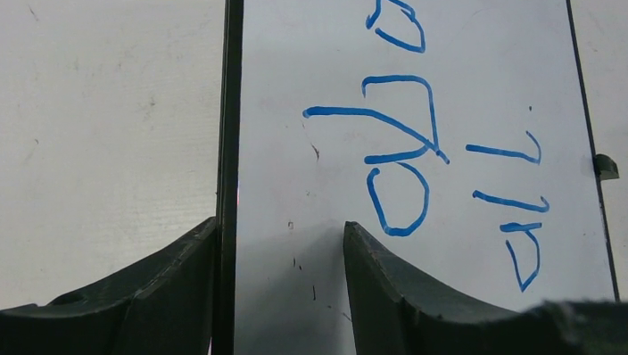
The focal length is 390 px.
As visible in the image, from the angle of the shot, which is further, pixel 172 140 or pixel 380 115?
pixel 172 140

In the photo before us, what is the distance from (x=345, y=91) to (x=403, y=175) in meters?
0.045

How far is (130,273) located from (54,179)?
26.3 cm

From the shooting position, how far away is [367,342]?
0.328ft

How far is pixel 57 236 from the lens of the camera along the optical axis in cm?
28.6

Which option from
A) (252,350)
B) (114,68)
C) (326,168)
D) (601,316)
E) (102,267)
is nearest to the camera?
(601,316)

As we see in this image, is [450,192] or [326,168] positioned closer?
[326,168]

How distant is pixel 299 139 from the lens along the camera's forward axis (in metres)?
0.158

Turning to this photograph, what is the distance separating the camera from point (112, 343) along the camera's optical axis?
0.201ft

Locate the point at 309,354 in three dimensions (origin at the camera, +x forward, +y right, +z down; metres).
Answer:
(0.138, -0.002, 0.064)

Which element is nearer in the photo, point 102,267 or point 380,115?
point 380,115

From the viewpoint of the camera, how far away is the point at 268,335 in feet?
0.439

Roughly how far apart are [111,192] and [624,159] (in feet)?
1.420

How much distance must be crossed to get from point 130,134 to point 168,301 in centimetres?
25.9

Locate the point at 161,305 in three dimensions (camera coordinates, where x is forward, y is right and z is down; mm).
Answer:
(82, -34, 28)

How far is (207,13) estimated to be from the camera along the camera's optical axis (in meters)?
0.338

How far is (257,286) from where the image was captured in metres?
0.137

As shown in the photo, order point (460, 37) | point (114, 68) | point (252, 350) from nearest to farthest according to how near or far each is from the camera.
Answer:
point (252, 350), point (460, 37), point (114, 68)

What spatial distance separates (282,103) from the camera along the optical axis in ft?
0.521

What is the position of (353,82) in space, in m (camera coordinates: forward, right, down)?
(0.174, 0.017, -0.042)

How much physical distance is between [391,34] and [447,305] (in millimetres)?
151

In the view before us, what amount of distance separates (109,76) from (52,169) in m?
0.089

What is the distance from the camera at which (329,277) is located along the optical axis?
149mm
